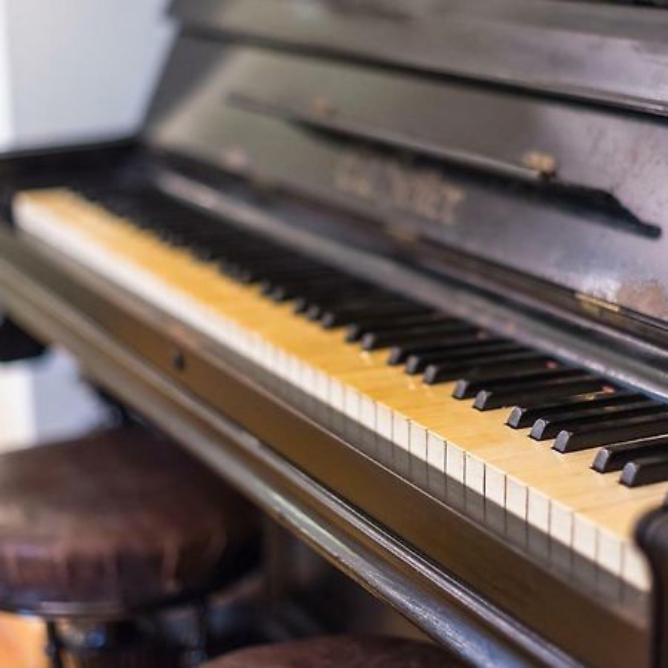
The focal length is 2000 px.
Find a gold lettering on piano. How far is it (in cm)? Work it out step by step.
Position in the image: (398, 186)
Endpoints: (336, 167), (457, 205)
Span in pixels = sqrt((457 - 336)^2 + (205 - 167)^2) = 127 px
Actual span: about 8.9 cm
Depth = focal length * actual span / span in pixels = 2000 * 8.9 / 127 = 140.2 cm
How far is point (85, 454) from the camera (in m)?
1.503
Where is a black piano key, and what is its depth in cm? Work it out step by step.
Position in the image: (590, 417)
Endpoints: (532, 431), (661, 404)
Span in pixels = sqrt((661 - 532)^2 + (431 - 404)^2) = 132 px
Actual span: about 6.8 cm
Depth = focal length * actual span / span in pixels = 2000 * 6.8 / 132 = 103.0 cm
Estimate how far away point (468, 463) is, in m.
1.009
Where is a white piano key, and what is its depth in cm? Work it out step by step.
Position in the image: (401, 444)
Endpoints: (397, 413), (404, 477)
Span in pixels = sqrt((404 - 397)^2 + (477 - 413)^2) = 64 px
Actual span: about 3.4 cm
Depth = focal length * actual span / span in pixels = 2000 * 3.4 / 64 = 106.2 cm
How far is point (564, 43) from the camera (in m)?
1.247
